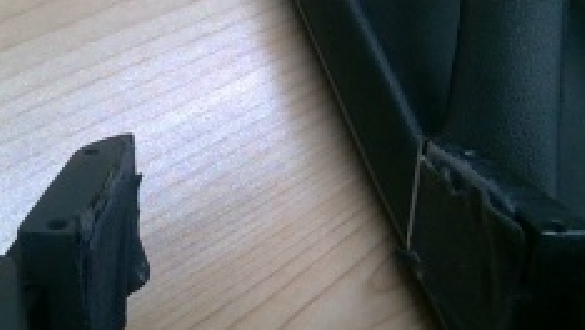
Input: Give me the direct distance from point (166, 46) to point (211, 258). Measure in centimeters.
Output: 6.4
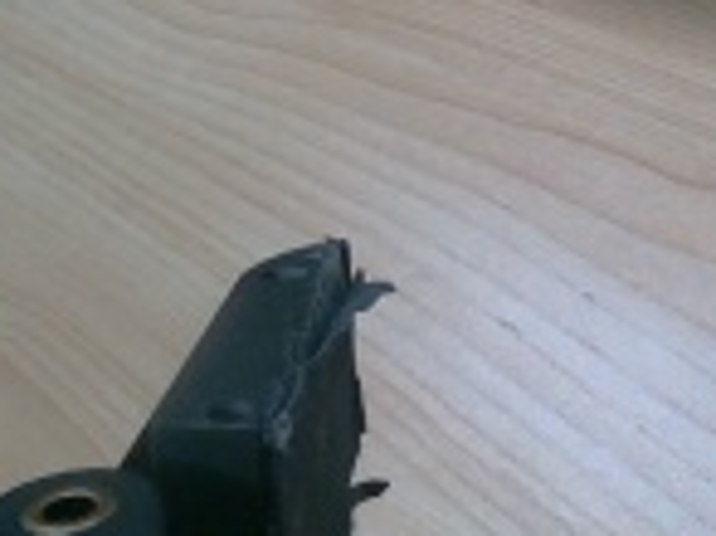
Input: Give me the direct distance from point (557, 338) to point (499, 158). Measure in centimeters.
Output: 5.1
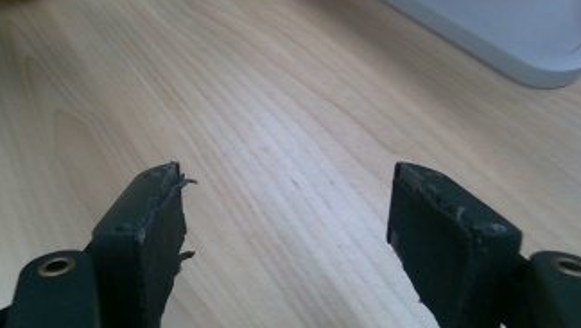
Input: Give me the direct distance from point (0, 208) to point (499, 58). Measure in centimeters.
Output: 27.1
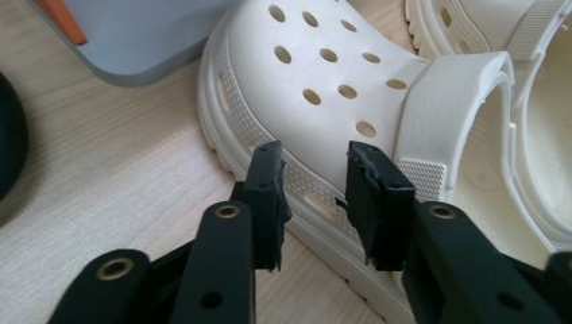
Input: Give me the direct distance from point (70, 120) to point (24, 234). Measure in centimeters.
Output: 5.9
